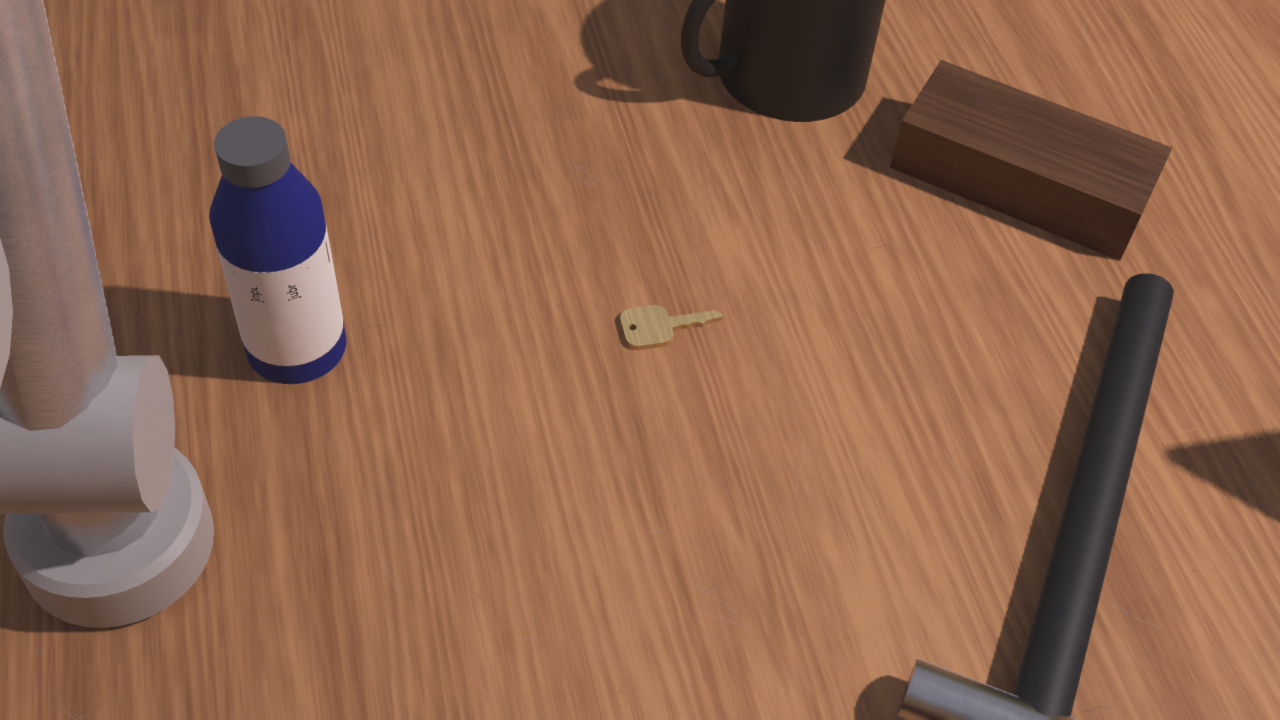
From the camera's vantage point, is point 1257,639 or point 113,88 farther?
point 113,88

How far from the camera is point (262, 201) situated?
2.056ft

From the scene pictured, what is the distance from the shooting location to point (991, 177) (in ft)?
2.608

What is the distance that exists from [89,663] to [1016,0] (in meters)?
0.665

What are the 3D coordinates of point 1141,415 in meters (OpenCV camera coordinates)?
(0.242, 0.027, 0.704)

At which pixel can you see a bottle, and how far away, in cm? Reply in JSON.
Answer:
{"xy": [275, 255], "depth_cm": 64.2}

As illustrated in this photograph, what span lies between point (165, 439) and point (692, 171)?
1.119ft

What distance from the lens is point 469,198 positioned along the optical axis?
2.614ft

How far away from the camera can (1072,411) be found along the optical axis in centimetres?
72.8

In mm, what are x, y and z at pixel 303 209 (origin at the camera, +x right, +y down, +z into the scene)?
(-148, -66, 641)

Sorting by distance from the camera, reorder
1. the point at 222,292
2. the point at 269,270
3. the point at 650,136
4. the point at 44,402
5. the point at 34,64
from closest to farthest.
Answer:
the point at 34,64 → the point at 44,402 → the point at 269,270 → the point at 222,292 → the point at 650,136

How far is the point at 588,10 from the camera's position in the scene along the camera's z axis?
89.7 cm

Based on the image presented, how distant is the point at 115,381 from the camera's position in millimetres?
563

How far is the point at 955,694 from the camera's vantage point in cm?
60.4

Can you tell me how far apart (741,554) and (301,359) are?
0.755 feet

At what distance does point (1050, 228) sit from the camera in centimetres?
80.0

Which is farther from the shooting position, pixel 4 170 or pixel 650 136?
pixel 650 136

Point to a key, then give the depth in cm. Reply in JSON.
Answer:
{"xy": [658, 325], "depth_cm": 74.4}

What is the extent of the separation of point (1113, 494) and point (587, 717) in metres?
0.261
